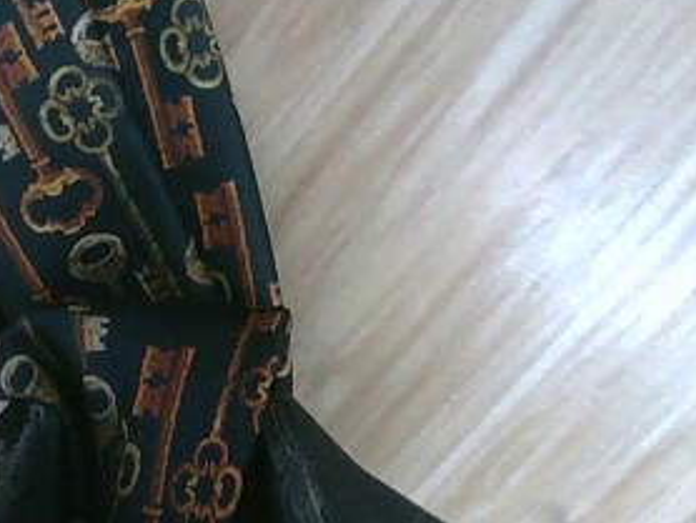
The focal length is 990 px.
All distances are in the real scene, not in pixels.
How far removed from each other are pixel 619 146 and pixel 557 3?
21mm

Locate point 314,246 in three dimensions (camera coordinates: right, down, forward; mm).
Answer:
(-5, -2, 148)

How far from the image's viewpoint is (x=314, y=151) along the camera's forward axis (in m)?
0.145

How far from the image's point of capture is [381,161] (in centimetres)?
14.5

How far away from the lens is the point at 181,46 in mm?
133

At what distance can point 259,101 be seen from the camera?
5.64 inches

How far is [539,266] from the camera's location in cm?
14.8

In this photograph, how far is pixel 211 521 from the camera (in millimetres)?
120

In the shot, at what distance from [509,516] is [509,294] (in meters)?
0.035

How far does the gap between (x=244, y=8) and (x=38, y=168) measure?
37 millimetres

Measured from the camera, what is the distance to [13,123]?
0.131 metres

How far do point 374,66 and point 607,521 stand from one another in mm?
77

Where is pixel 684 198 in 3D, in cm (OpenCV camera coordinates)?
(4.6, -0.9, 14.5)

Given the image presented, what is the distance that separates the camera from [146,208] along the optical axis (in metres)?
0.135

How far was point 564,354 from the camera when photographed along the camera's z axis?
0.150 m

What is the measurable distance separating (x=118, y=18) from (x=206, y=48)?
0.013 meters

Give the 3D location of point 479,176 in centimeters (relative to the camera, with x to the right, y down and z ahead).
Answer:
(1.8, -1.2, 14.5)

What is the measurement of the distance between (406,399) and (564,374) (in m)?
0.023
